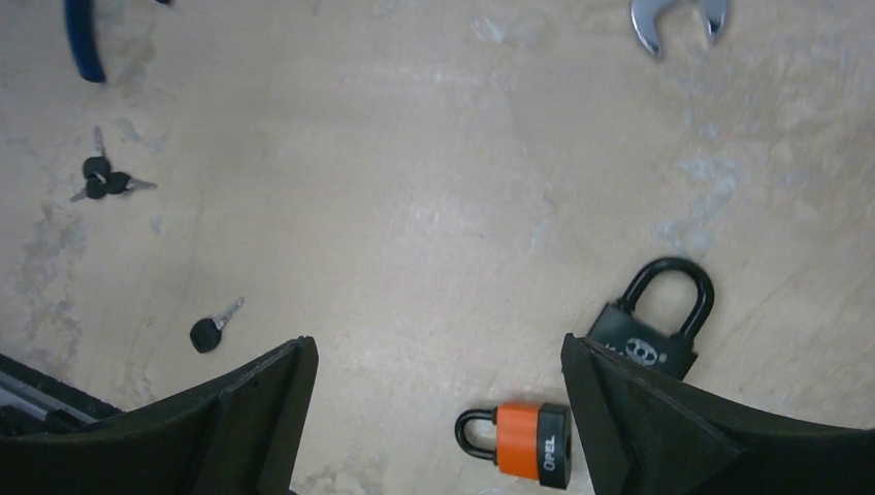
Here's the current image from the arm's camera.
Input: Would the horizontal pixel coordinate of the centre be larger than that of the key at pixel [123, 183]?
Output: yes
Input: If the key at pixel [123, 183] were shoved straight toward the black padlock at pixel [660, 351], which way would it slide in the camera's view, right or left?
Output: right
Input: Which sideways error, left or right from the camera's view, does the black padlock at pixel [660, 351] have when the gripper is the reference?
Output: right
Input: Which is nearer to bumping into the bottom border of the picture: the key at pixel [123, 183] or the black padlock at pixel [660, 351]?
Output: the black padlock
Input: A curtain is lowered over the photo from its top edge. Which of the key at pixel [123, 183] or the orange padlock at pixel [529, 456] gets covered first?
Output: the key
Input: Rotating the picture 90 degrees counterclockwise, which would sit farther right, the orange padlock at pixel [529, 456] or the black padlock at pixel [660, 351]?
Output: the orange padlock
